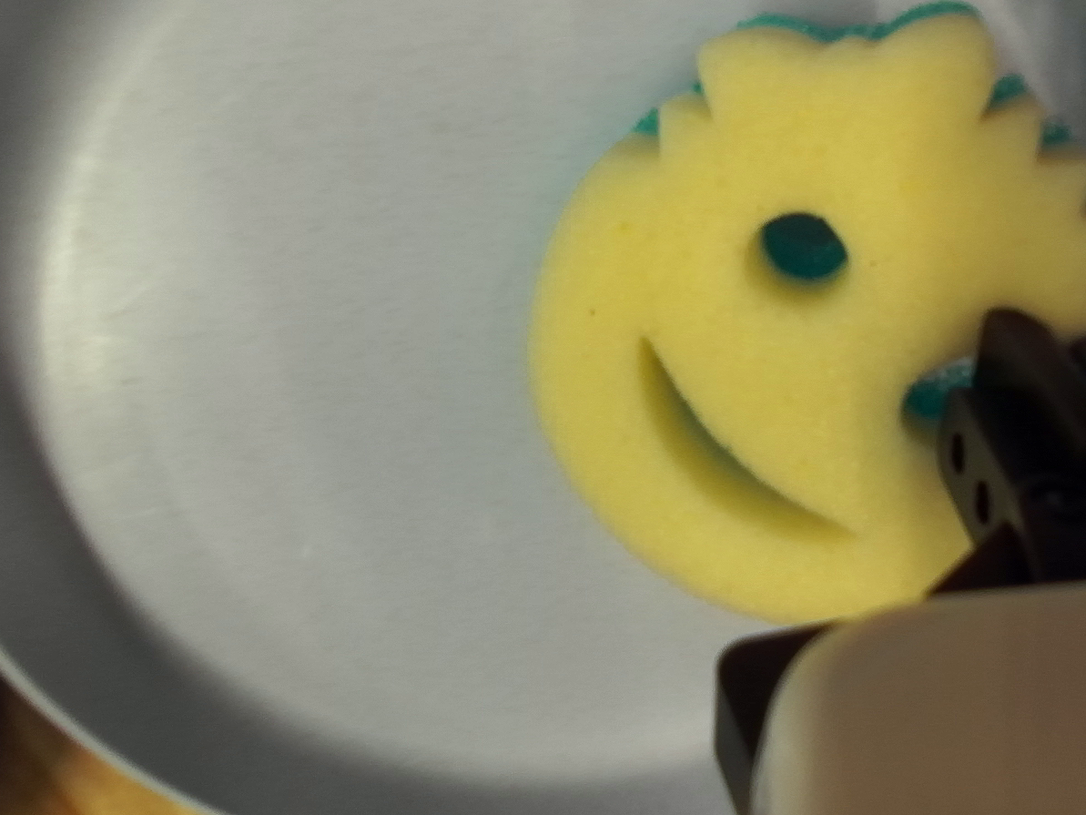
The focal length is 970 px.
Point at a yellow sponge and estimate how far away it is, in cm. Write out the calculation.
Location: (734, 313)
Edges: (617, 537), (1023, 92)
Size in pixels = √((1023 - 617)² + (537 - 92)²) = 602 px
Real size ≈ 9.6 cm
Depth = focal length · real size / size in pixels = 970 · 9.6 / 602 = 15.5 cm
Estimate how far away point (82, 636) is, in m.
0.201
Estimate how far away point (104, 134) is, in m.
0.168
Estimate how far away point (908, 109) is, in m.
0.140
